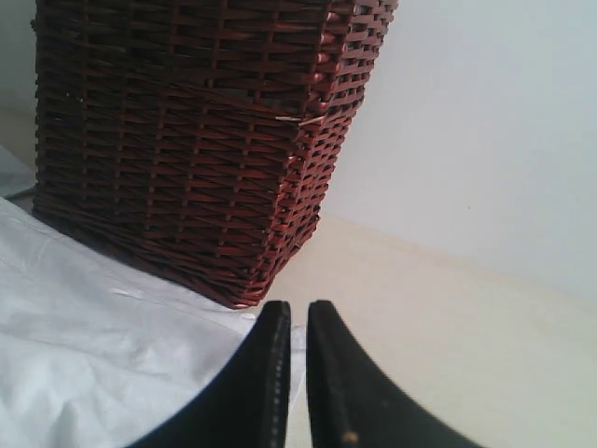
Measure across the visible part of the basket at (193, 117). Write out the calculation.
Actual size ~ 31.3 cm
Opposite edges: (37, 154), (337, 154)
Size in the image = 337 - 37 = 300 px
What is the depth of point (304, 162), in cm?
40.6
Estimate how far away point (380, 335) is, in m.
0.471
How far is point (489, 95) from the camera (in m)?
0.596
